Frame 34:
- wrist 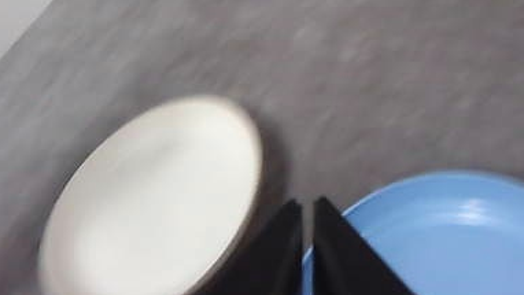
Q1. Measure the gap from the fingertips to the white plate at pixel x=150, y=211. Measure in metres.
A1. 0.419 m.

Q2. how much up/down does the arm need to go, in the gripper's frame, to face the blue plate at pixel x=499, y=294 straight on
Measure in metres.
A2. 0.175 m down.

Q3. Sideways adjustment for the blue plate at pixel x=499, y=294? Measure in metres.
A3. 0.111 m to the right.

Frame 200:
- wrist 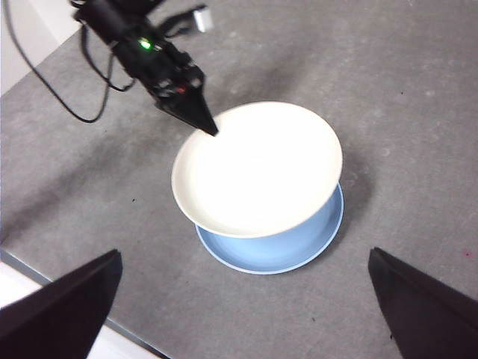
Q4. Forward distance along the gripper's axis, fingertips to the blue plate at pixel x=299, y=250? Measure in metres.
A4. 0.256 m.

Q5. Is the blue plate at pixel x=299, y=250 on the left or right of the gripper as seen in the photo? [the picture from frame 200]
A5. Right.

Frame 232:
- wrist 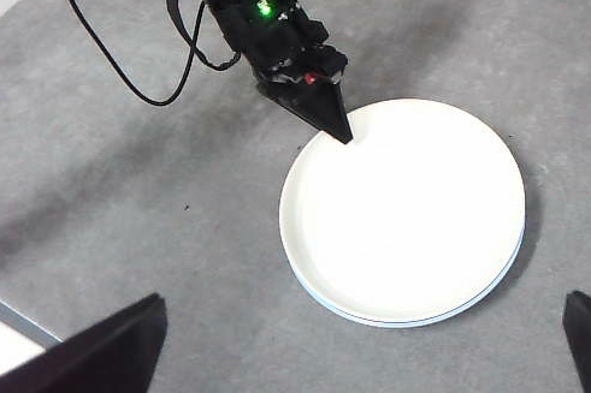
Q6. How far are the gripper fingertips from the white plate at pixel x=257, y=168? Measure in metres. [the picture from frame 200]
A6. 0.295 m.

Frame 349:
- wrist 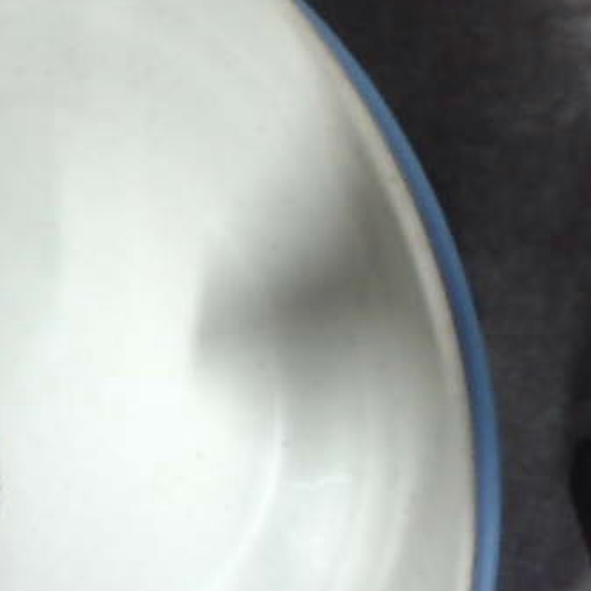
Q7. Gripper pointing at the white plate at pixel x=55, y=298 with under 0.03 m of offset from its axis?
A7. No.

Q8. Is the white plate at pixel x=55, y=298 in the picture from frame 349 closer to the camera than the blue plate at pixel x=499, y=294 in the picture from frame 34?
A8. Yes.

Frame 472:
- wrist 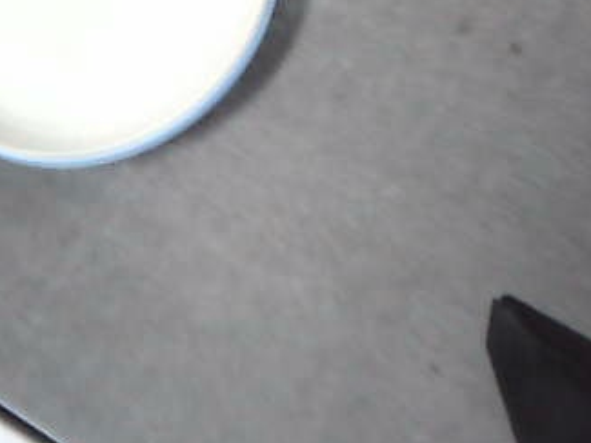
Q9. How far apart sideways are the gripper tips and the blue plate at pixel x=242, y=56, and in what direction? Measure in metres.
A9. 0.025 m to the right.

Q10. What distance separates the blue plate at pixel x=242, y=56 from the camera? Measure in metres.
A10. 0.378 m.

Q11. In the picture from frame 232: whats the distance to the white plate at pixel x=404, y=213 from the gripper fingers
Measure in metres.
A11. 0.348 m.

